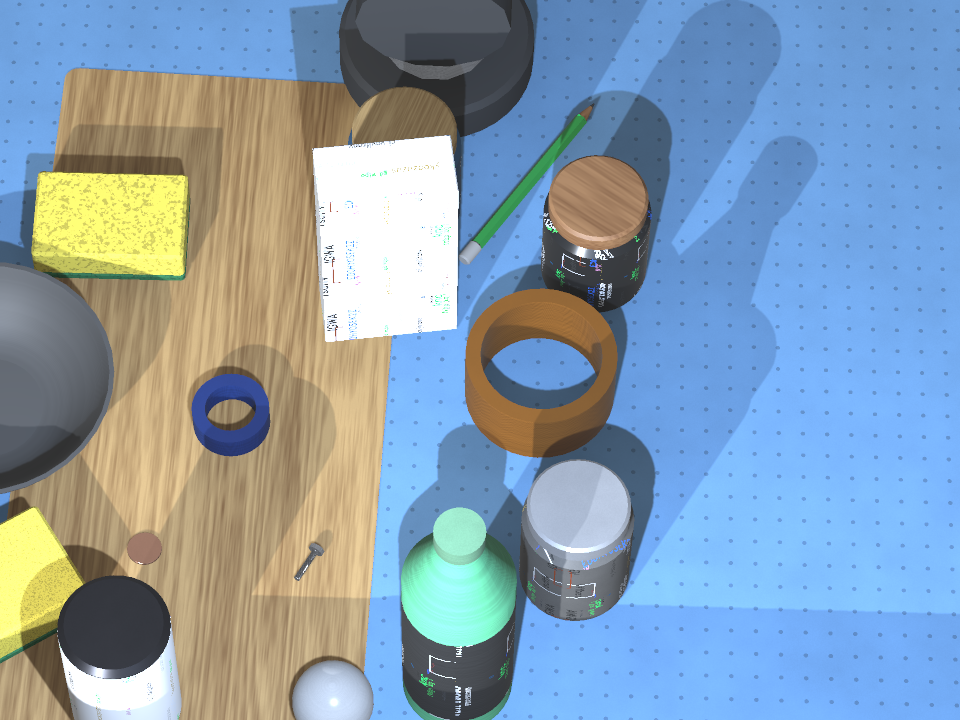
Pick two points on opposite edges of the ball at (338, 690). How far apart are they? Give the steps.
Actual size ~ 4.6 cm
Endpoints: (294, 690), (371, 690)
Size in the image = 371 - 294 = 77 px
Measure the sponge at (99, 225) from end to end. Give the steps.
Actual size ~ 9.8 cm
Endpoints: (34, 224), (188, 227)
Size in the image = sqrt((188 - 34)**2 + (227 - 224)**2) = 154 px
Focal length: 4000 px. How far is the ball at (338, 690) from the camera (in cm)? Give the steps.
Distance = focal length * actual size / size in the image = 4000 * 4.6 / 77 = 239.0 cm
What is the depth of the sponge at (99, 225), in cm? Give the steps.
Distance = focal length * actual size / size in the image = 4000 * 9.8 / 154 = 254.5 cm
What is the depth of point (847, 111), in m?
2.636
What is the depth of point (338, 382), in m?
2.536
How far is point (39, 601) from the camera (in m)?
2.423
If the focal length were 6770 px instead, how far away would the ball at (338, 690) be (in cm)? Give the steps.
Distance = focal length * actual size / size in the image = 6770 * 4.6 / 77 = 404.4 cm
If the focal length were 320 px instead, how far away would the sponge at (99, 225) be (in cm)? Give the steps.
Distance = focal length * actual size / size in the image = 320 * 9.8 / 154 = 20.4 cm
